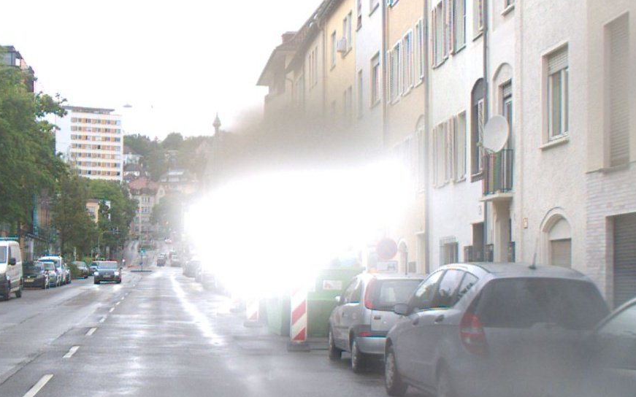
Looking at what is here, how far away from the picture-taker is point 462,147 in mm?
32130

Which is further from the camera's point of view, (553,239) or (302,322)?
(553,239)

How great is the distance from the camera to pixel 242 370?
1710 centimetres

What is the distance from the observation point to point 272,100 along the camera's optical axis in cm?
7580

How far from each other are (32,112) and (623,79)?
53.4m

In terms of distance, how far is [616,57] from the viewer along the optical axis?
66.6 feet

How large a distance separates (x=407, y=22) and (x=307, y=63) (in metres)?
22.5

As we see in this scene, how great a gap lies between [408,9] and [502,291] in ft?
91.1

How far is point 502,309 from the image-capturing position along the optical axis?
1171 centimetres

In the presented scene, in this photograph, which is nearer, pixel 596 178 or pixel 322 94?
pixel 596 178

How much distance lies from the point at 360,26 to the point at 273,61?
30892 mm

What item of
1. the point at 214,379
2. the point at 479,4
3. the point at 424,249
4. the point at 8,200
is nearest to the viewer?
the point at 214,379

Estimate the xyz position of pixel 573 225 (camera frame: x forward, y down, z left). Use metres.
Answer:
(23.24, 0.51, -4.83)

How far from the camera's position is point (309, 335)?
2153cm

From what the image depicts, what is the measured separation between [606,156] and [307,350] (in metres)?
6.11

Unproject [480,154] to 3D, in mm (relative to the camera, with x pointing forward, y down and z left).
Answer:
(29752, -1015, -3960)

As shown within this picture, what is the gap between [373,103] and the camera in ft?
146

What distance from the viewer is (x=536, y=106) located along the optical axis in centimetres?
2525

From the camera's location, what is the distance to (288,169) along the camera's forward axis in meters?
71.8

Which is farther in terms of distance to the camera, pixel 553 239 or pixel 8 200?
pixel 8 200

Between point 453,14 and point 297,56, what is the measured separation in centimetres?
3391

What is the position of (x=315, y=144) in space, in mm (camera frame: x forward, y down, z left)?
(58285, -2480, 191)

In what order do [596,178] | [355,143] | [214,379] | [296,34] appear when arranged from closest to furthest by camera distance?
1. [214,379]
2. [596,178]
3. [355,143]
4. [296,34]
